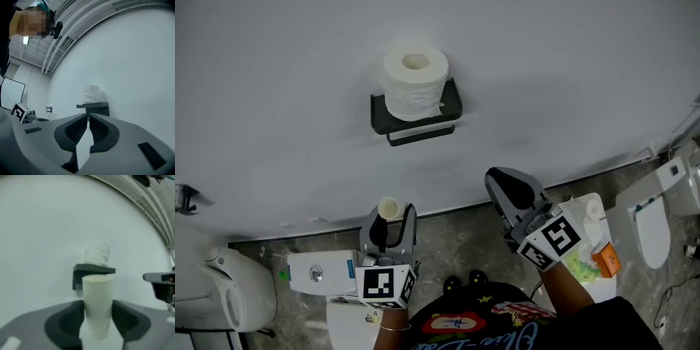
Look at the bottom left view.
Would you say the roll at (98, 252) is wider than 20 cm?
No
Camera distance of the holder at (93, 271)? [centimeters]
About 23.6 cm
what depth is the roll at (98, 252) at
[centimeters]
About 25.2 cm
